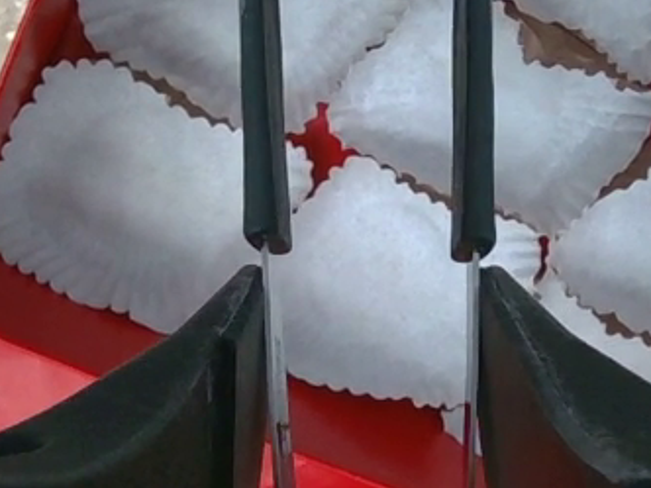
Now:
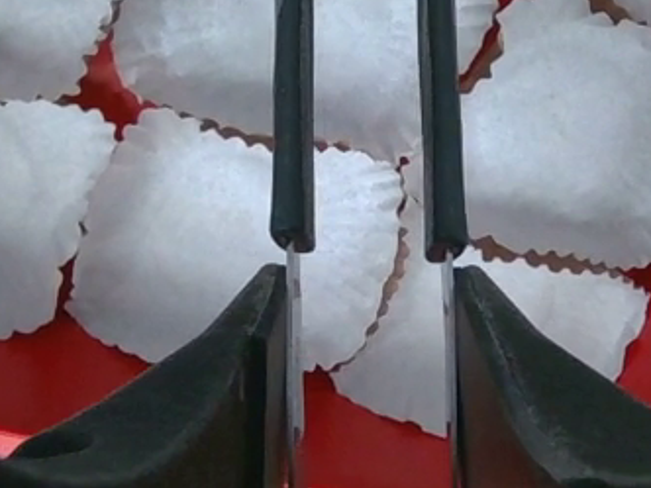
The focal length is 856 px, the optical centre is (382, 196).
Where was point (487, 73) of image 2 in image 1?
[643, 175]
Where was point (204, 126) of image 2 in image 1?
[400, 179]
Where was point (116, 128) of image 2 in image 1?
[316, 167]
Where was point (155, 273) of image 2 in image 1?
[308, 297]
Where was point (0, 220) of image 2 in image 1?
[179, 227]
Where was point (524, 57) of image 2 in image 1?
out of view
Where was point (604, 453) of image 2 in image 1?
on the gripper
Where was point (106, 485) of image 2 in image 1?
on the gripper
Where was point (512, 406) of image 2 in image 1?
on the gripper
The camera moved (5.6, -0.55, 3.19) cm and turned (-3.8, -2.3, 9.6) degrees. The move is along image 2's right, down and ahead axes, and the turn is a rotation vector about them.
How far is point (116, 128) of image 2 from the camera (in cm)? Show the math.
Same point in image 1: (316, 167)
Lens distortion: small
Without the rotation = (316, 167) rotated by (3.8, 2.3, -9.6) degrees = (341, 119)
Parallax in x = 341 - 116 = 225 px
Pixels from centre = 341 - 382 = -41 px
Depth = (focal length × move right - pixels from centre × move ahead) / parallax = (856 × 5.6 - (-41) × 3.19) / 225 = (4793.6 - (-130.79)) / 225 = 4924.39 / 225 = 21.9 cm
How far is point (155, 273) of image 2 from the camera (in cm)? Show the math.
Same point in image 1: (308, 297)
Lens distortion: small
Without the rotation = (308, 297) rotated by (3.8, 2.3, -9.6) degrees = (356, 248)
Parallax in x = 356 - 155 = 201 px
Pixels from centre = 356 - 382 = -26 px
Depth = (focal length × move right - pixels from centre × move ahead) / parallax = (856 × 5.6 - (-26) × 3.19) / 201 = (4793.6 - (-82.94)) / 201 = 4876.54 / 201 = 24.3 cm
